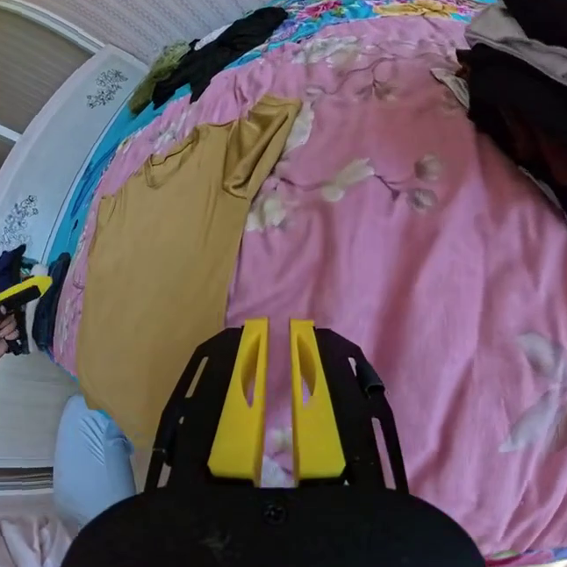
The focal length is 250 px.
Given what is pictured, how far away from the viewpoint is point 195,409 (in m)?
0.068

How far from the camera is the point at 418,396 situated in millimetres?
132

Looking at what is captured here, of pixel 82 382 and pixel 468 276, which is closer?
pixel 468 276

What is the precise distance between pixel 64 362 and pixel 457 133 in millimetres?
878

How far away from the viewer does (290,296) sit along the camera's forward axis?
0.200 metres

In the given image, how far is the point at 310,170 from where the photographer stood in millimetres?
241

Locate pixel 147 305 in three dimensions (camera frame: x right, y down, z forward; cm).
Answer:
(-18.9, 2.6, 31.2)

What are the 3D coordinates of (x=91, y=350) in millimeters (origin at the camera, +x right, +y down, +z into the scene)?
(-372, 116, 378)

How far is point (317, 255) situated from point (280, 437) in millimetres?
147

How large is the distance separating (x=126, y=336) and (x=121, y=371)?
0.184ft

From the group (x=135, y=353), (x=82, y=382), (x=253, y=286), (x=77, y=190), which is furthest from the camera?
(x=77, y=190)

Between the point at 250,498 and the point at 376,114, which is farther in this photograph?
the point at 376,114

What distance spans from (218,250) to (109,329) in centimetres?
26.3

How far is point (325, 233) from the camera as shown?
0.654 feet

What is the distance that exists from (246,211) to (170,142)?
38.1 centimetres

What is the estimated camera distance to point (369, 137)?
22.0 cm

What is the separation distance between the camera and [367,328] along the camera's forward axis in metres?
0.163

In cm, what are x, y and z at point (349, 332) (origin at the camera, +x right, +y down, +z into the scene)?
(4.7, 3.3, 16.8)

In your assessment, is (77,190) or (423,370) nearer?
(423,370)

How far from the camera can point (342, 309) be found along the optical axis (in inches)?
6.86

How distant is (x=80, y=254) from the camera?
0.581m

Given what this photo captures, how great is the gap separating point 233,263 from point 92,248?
0.468 m

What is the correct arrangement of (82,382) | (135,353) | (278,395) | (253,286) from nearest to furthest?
(278,395) < (253,286) < (135,353) < (82,382)
